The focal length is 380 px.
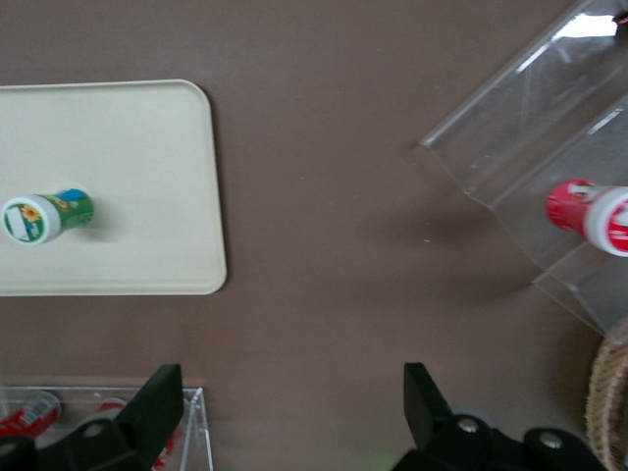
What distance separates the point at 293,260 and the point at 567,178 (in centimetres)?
35.0

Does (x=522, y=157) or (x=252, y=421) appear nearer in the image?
(x=522, y=157)

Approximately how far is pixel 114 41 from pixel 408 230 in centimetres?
41.5

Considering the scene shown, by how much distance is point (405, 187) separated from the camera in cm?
46.4

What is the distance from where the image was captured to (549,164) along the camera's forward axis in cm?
44.7

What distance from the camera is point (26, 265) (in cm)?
51.2

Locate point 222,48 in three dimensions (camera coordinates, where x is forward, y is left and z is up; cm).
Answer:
(43.1, 11.0, 21.5)

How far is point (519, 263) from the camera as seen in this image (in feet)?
1.586

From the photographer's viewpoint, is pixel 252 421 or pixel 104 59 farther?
pixel 252 421

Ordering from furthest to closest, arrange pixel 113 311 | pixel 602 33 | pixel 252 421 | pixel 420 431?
pixel 252 421, pixel 113 311, pixel 602 33, pixel 420 431

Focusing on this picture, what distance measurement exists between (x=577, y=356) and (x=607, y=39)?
397 mm

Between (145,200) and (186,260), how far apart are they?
0.092 meters

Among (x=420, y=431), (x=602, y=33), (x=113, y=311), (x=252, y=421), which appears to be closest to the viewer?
(x=420, y=431)

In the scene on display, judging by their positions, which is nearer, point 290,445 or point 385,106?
point 385,106

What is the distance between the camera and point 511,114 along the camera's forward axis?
43.6 centimetres

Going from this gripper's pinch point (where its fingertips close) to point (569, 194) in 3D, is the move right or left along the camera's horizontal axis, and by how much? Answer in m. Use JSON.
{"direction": "right", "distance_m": 0.240}

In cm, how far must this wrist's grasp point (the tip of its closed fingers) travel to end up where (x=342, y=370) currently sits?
40.8

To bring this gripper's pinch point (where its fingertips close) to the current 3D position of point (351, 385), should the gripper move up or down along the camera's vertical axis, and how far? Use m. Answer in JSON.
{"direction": "down", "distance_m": 0.161}

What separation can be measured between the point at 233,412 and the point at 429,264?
0.362m

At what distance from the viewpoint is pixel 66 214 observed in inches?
17.13

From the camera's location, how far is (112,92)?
447 millimetres

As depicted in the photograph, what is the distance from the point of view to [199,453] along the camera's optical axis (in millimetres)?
585

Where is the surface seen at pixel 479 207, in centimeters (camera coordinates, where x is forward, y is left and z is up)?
(46.7, -19.9, 3.5)

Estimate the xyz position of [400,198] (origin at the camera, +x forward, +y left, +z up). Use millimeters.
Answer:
(468, -102, 46)

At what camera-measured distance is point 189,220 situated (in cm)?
48.5

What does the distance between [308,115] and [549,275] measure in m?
0.367

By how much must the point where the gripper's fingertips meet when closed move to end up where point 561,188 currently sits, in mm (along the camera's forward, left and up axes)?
(209, -246, 99)
